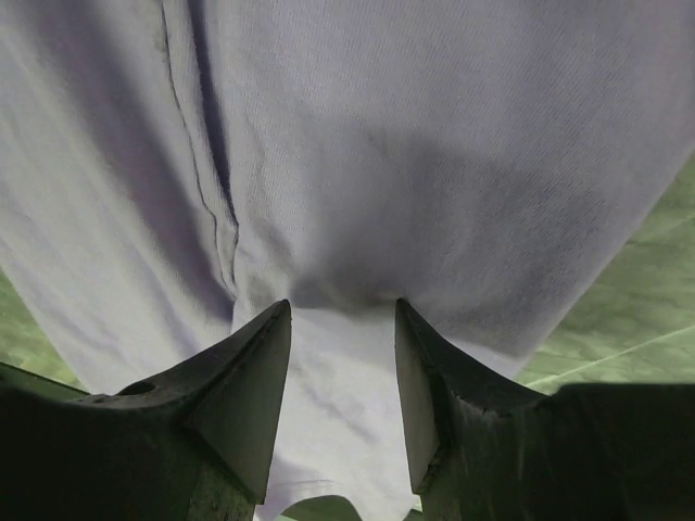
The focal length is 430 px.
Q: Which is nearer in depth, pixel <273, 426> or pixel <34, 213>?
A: pixel <273, 426>
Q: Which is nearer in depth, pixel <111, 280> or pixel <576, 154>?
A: pixel <576, 154>
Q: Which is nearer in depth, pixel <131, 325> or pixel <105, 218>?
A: pixel <105, 218>
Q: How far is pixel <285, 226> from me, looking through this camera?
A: 13.0 centimeters
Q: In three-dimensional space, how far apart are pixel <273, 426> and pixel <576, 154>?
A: 10.5 centimeters
